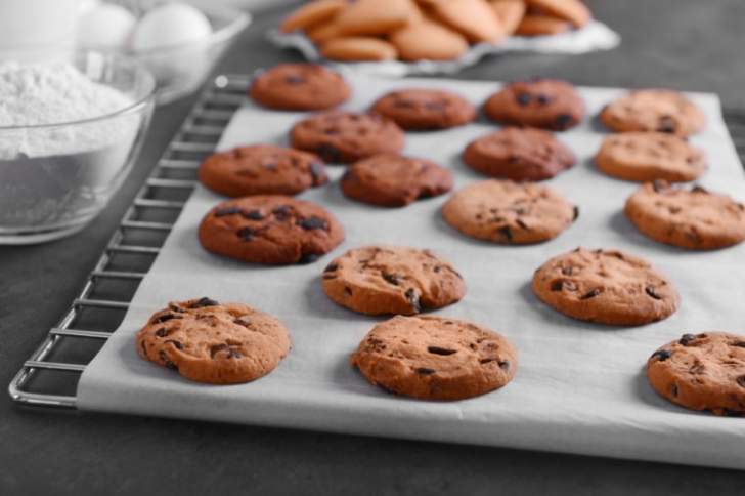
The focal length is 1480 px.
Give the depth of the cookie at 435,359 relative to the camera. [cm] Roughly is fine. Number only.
59
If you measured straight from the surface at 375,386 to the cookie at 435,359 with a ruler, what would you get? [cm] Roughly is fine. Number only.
3
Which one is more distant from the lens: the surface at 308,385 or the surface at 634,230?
surface at 634,230
